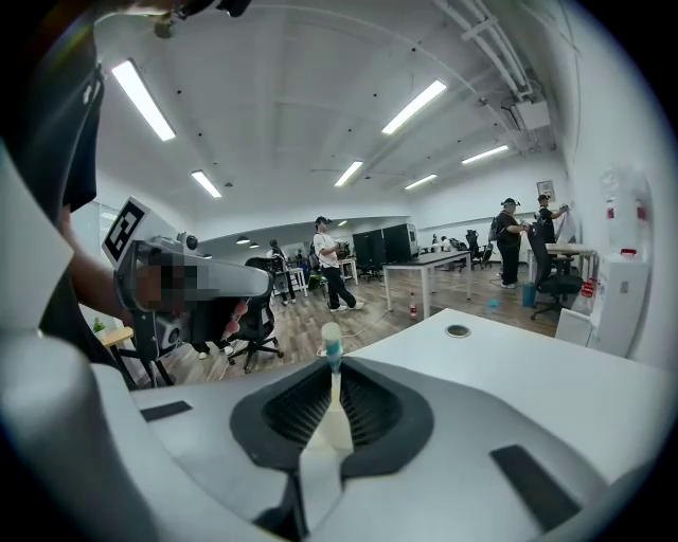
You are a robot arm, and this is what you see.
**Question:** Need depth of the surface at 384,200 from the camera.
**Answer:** 541.2 centimeters.

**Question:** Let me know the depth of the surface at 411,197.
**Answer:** 584.8 centimeters.

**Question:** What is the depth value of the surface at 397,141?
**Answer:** 298.5 centimeters.

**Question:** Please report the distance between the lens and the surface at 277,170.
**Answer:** 358.8 centimeters.

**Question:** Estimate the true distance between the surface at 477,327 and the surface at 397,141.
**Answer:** 435.5 centimeters.

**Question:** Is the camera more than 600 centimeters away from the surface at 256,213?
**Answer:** No.

